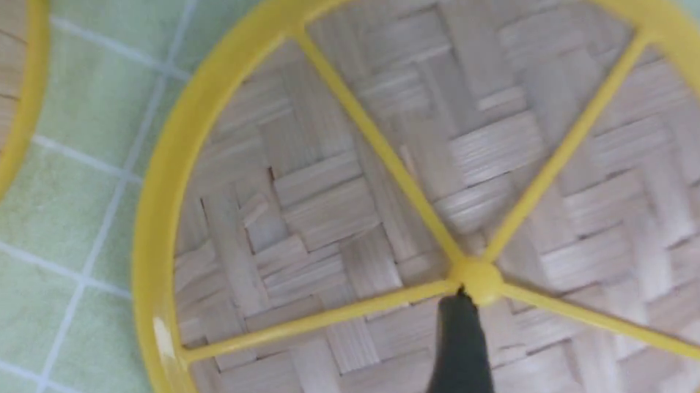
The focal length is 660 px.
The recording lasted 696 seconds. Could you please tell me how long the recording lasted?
The recording lasted 696 seconds.
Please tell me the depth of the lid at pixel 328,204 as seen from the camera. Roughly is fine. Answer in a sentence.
The distance between the lens and the lid at pixel 328,204 is 0.23 m.
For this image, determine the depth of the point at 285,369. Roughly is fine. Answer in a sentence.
The depth of the point at 285,369 is 0.23 m.
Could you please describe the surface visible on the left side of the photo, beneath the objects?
Light green with pale grid lines
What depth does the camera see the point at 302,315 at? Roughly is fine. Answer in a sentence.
The point at 302,315 is at a depth of 0.23 m.
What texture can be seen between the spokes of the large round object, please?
A woven, basket-like texture
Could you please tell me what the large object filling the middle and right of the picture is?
It is a round woven item with a yellow rim and yellow spokes, resembling a lid or tray.
